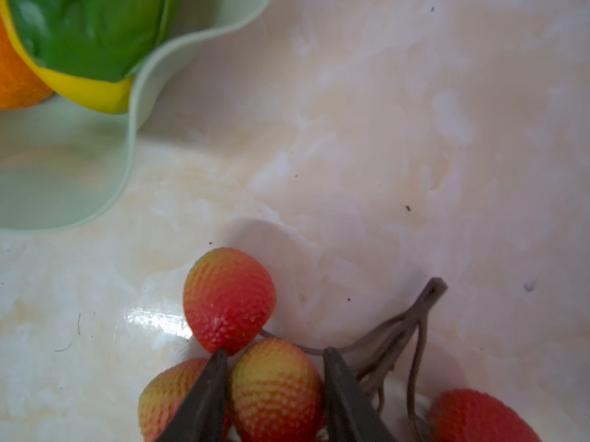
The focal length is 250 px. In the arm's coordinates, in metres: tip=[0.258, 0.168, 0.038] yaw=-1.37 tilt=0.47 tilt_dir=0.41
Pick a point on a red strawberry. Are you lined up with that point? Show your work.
Red strawberry: pixel (230, 290)
Spot straight below the gripper: (271, 362)
Gap right in the picture ≈ -0.016 m
Gap up in the picture ≈ 0.025 m
Picture right, in the arm's axes = (cos(yaw), sin(yaw)) = (cos(-1.37), sin(-1.37)) = (0.199, -0.980)
Picture up, in the arm's axes = (-sin(yaw), cos(yaw)) = (0.980, 0.199)
Move = gap right × picture right + gap up × picture up = -0.016 × (0.199, -0.980) + 0.025 × (0.980, 0.199) = (0.021, 0.021) m
Goal = tip + move = (0.258, 0.168) + (0.021, 0.021) = (0.279, 0.189) m
Distance to move = √(0.021² + 0.021²) = 0.030 m
Lined up (within 0.02 m)? 0.030 ≥ 0.02, so no
